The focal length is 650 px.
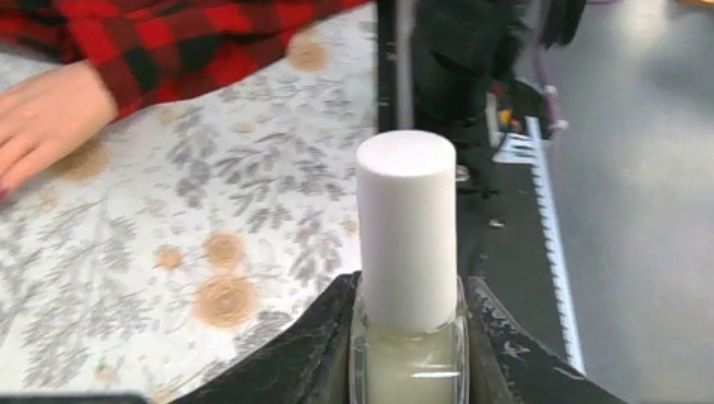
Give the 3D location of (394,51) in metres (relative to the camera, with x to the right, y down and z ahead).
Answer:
(0.039, -0.147, 0.635)

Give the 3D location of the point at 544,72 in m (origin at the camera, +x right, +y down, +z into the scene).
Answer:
(0.191, -0.131, 0.640)

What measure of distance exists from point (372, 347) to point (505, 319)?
0.081ft

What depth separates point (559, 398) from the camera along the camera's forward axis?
0.077 m

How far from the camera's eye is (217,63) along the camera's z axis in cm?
58.3

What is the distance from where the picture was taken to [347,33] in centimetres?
64.4

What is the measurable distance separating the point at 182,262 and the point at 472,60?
0.261 metres

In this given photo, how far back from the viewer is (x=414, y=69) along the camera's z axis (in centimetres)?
57.5

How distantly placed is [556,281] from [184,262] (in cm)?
28.4

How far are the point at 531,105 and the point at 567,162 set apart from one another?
2.73 inches

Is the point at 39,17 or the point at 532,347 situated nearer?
the point at 532,347

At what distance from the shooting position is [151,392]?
1.394 feet

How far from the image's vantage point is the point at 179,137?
0.546 metres

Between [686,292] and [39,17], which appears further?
[39,17]

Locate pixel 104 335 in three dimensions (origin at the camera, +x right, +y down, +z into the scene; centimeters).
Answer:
(-16.6, 8.9, 44.4)

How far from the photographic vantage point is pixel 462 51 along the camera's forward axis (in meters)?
0.485

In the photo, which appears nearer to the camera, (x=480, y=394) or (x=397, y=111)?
(x=480, y=394)

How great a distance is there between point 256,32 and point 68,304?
0.281 metres

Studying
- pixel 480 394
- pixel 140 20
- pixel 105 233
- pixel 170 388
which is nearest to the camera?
pixel 480 394

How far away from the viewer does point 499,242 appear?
512mm

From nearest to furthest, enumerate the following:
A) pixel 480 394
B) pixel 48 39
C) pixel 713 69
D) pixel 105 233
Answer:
pixel 480 394
pixel 105 233
pixel 48 39
pixel 713 69

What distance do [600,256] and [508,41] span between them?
19.2 cm

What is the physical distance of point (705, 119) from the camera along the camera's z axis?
24.84 inches
